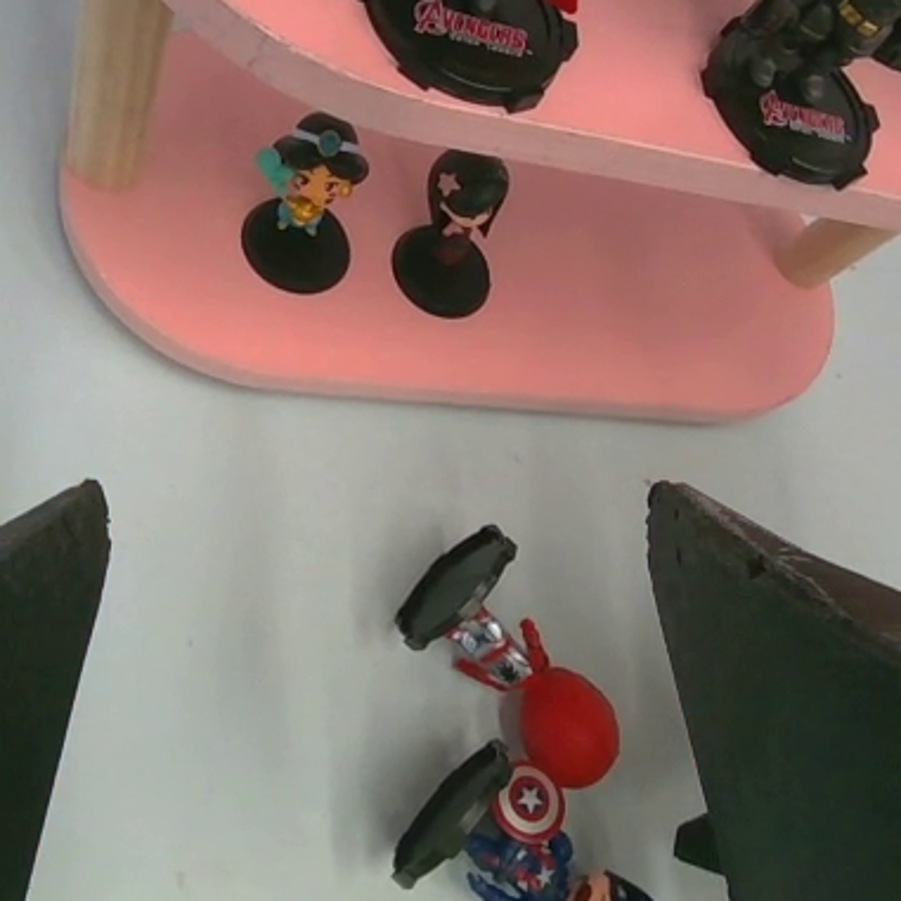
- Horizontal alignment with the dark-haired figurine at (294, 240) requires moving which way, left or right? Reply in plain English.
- Left, I think.
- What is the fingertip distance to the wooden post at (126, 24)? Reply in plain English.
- Roughly 21 centimeters.
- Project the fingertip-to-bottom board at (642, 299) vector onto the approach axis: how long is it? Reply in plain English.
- Roughly 24 centimeters ahead of the tips.
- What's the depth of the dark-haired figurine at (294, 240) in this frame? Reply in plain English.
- 39 centimeters or so.
